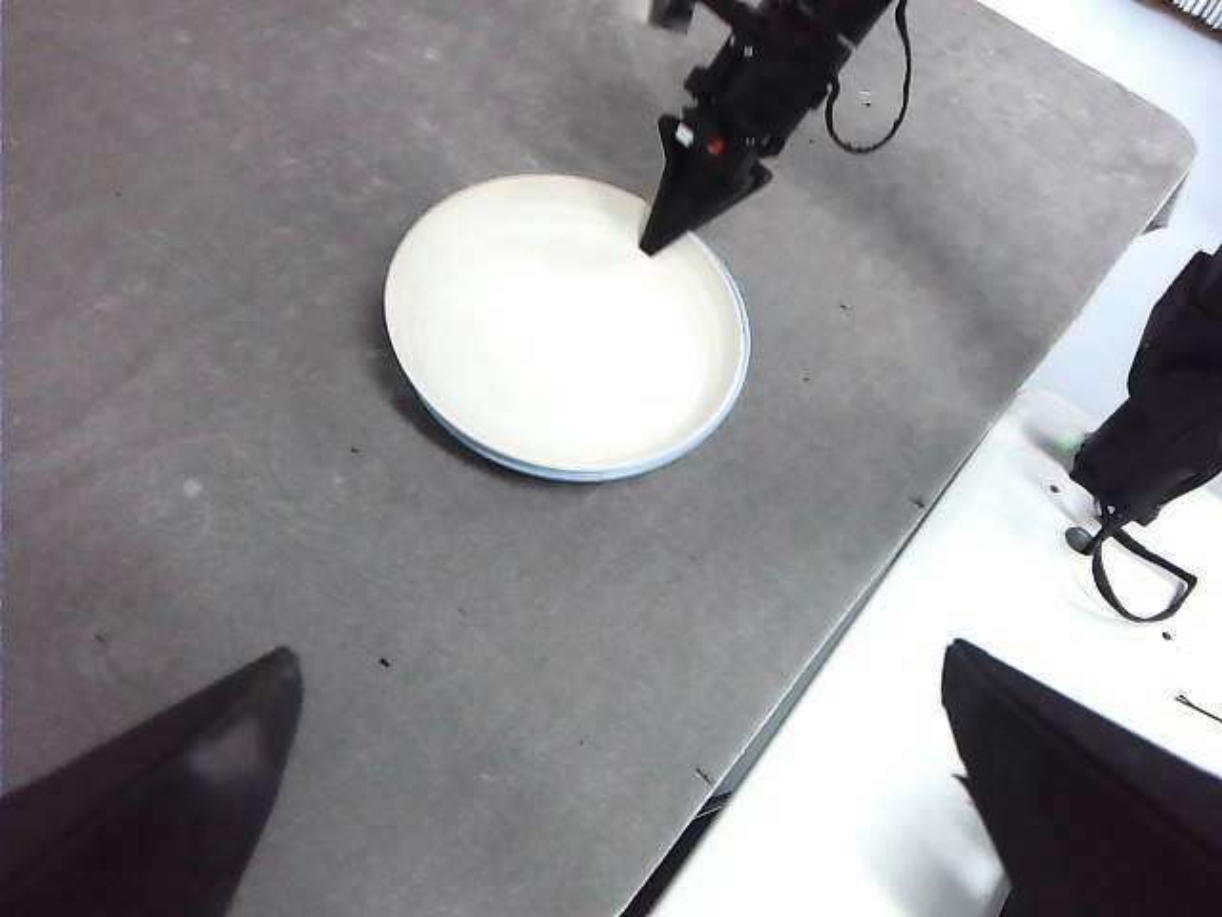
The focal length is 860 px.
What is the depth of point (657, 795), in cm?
40.1
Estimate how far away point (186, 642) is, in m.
0.40
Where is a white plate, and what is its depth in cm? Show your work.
Position in the image: (583, 358)
Edge pixels: (388, 327), (747, 327)
Apparent size = 747 - 388 = 359 px
Real size ≈ 21.7 cm
Depth = focal length · real size / apparent size = 860 · 21.7 / 359 = 52.0 cm
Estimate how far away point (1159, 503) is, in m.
0.52
